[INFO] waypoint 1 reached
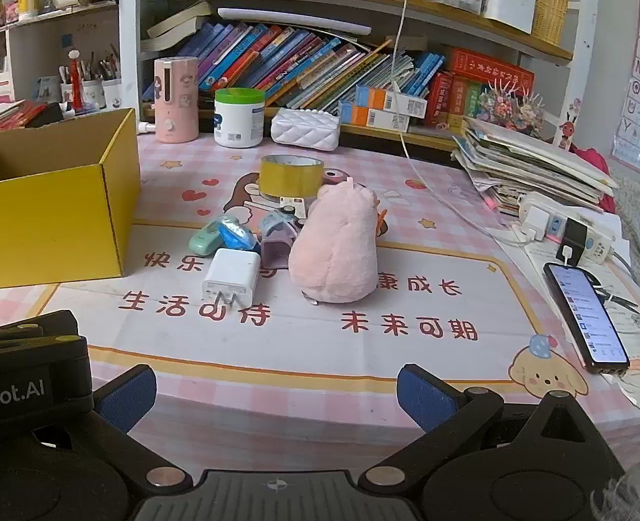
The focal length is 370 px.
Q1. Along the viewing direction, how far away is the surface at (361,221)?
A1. approximately 317 millimeters

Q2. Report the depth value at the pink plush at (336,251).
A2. approximately 308 millimeters

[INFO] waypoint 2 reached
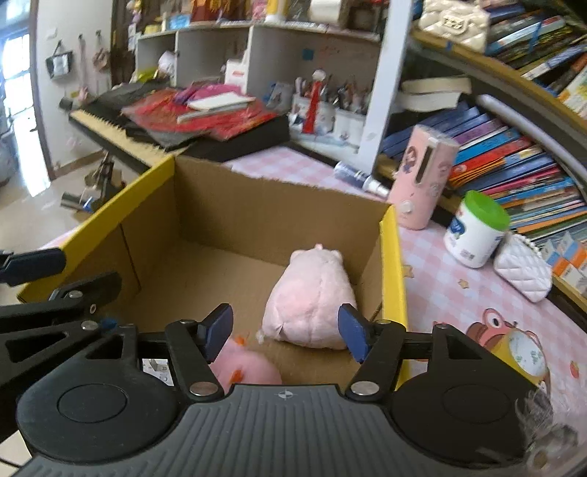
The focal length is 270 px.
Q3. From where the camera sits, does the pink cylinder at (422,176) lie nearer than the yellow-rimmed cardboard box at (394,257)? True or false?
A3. false

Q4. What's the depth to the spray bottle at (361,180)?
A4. approximately 500 millimeters

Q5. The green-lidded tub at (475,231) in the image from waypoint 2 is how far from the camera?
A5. approximately 347 millimeters

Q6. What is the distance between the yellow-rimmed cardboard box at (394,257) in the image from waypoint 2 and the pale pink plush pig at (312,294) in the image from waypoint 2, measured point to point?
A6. approximately 71 millimeters

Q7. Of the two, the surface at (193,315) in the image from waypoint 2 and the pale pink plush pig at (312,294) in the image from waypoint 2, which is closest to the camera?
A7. the pale pink plush pig at (312,294) in the image from waypoint 2

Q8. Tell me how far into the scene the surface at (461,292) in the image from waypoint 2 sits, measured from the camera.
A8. approximately 338 millimeters

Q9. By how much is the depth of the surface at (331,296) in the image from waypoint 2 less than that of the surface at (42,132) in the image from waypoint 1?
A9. 175 millimeters

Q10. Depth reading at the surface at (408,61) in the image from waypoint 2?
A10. approximately 427 millimeters

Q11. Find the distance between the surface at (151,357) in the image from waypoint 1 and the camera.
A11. approximately 263 millimeters

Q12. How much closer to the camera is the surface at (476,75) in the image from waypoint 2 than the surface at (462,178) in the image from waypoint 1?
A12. 334 millimeters

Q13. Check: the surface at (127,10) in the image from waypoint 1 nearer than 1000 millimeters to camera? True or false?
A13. true

